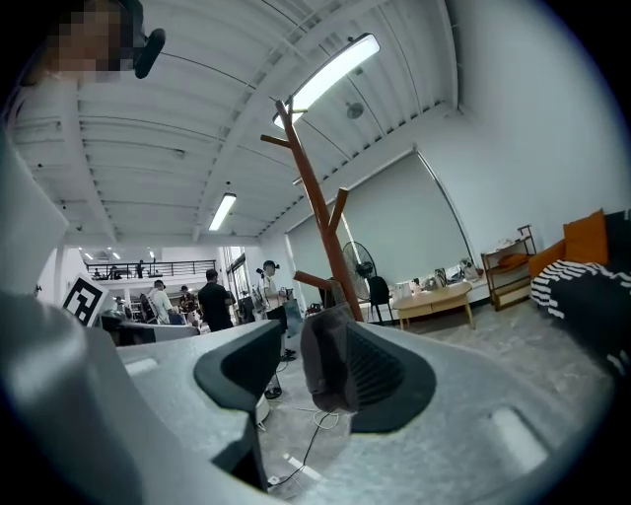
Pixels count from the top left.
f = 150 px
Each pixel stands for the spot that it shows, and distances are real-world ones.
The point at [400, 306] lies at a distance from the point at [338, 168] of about 2.50 meters.
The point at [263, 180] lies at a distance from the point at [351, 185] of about 1.55 meters.
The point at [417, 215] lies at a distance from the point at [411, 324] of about 1.65 meters.
